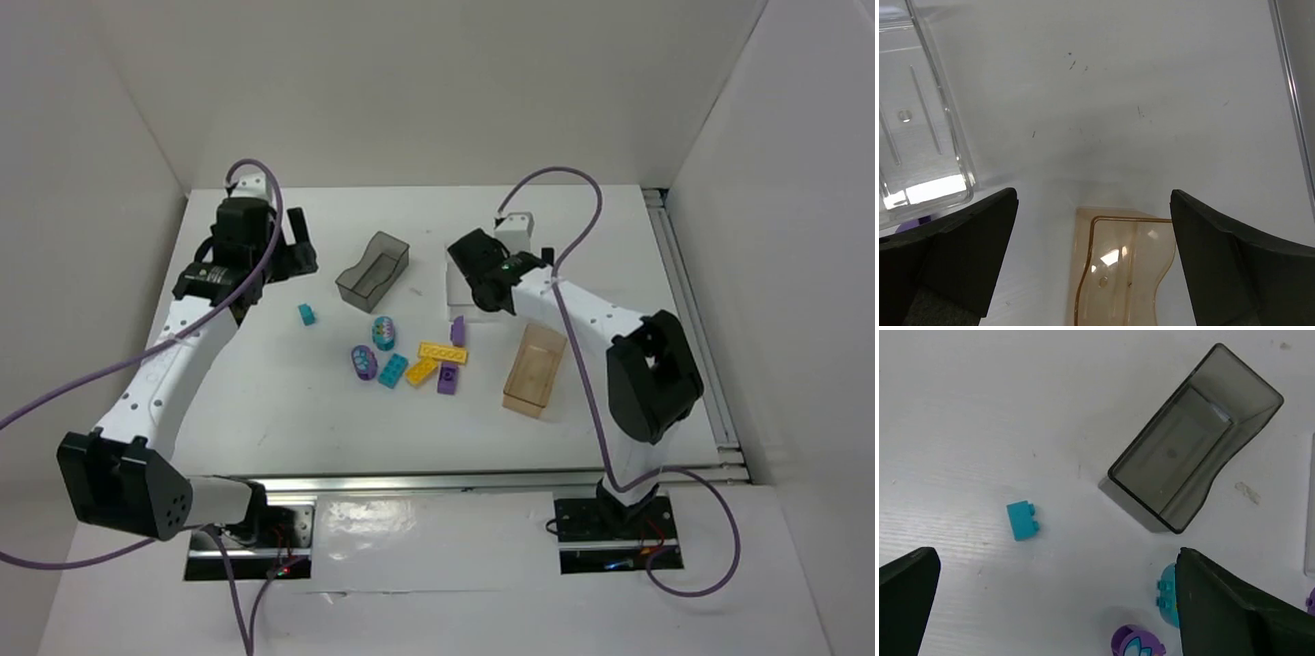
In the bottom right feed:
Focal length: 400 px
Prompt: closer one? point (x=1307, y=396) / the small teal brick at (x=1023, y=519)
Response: small teal brick at (x=1023, y=519)

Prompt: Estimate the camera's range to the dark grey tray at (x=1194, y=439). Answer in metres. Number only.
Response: 0.420

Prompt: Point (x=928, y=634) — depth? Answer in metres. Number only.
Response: 0.342

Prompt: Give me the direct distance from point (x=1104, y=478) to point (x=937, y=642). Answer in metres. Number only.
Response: 0.217

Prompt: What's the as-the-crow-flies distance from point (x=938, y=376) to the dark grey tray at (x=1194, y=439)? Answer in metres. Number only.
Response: 0.259

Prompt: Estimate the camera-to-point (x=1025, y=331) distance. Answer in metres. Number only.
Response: 0.401

